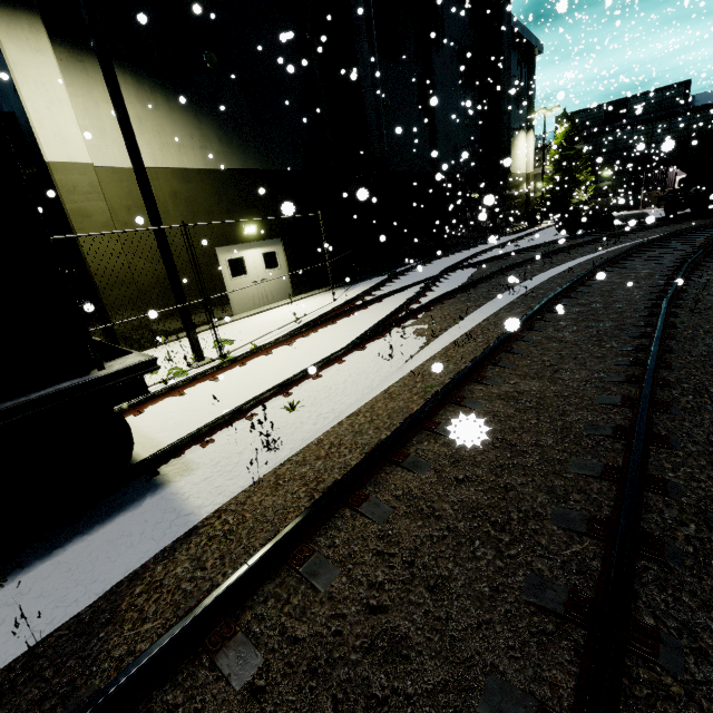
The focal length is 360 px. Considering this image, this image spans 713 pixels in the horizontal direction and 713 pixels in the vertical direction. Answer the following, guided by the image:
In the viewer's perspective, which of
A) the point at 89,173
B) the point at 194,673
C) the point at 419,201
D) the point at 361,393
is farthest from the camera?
the point at 419,201

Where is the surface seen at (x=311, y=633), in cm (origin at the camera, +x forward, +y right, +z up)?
(233, -29, -181)

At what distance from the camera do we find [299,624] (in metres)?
2.39

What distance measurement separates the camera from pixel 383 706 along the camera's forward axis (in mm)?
1923

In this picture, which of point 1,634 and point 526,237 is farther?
point 526,237

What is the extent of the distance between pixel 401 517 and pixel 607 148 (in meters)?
45.2

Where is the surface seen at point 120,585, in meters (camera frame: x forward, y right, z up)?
(3.00, -1.98, -1.93)

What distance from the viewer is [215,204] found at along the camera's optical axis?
12312 millimetres

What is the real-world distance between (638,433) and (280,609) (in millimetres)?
3466

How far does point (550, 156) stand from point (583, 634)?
1651 inches

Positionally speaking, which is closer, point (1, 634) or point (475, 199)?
point (1, 634)

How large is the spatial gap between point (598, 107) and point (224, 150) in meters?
41.8

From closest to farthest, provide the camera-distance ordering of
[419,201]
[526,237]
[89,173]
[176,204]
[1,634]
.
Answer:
[1,634] → [89,173] → [176,204] → [419,201] → [526,237]

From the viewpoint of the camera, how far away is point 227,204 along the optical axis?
12.6m

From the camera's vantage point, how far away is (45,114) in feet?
27.7

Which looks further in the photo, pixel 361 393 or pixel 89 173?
pixel 89 173

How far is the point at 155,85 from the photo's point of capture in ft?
34.5

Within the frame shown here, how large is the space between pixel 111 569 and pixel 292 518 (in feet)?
5.18

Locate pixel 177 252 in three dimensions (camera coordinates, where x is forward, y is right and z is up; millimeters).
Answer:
(11539, -5788, 3372)

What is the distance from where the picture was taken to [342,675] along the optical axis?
2084mm

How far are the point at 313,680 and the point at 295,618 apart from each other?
0.39 metres

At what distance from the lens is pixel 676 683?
182cm

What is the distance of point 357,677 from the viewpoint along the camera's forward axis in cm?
206
